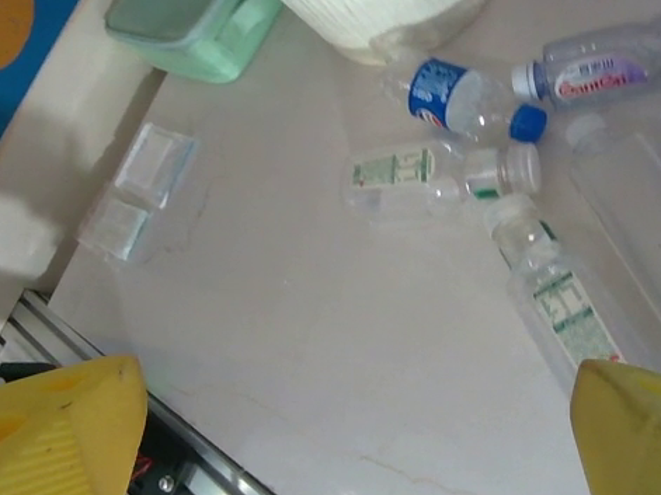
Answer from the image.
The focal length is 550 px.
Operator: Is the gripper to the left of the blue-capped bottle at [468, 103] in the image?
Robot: yes
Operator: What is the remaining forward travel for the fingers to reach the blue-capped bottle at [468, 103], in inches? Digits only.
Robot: 14.7
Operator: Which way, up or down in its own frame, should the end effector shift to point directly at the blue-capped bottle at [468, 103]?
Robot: down
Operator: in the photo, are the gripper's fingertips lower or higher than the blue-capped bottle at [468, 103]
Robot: lower
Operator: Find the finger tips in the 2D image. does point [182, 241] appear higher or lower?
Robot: higher
